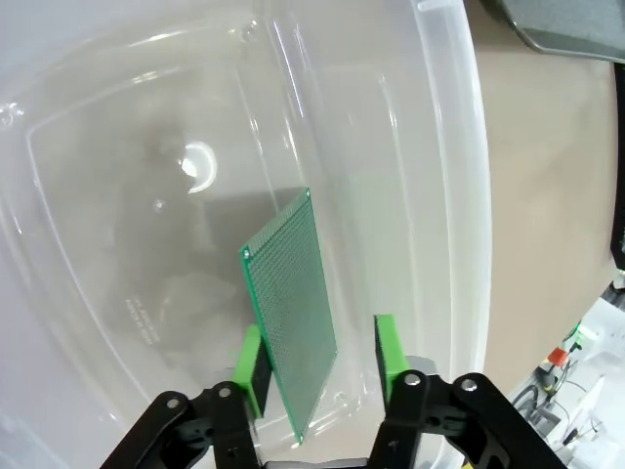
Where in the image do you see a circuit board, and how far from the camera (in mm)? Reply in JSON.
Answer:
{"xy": [290, 315], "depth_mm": 152}

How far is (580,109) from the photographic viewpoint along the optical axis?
1.004 feet

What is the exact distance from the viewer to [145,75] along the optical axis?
0.467 feet

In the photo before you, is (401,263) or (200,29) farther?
(401,263)

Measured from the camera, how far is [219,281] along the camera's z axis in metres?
0.190

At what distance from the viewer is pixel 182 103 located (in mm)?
154

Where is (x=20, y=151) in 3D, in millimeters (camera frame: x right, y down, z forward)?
(-141, -42, 125)

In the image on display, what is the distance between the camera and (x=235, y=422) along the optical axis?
0.286 feet

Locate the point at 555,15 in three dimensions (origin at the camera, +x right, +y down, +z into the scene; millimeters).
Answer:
(253, -234, 251)

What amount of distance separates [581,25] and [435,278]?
369 mm

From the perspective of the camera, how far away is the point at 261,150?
17.9 centimetres

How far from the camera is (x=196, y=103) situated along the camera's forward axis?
6.19 inches

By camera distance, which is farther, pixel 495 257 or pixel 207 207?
pixel 495 257

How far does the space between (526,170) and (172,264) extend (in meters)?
0.301

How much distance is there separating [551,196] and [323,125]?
276 millimetres

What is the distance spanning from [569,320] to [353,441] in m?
0.404

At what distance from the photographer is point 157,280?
0.573 ft

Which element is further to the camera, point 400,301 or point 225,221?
point 400,301
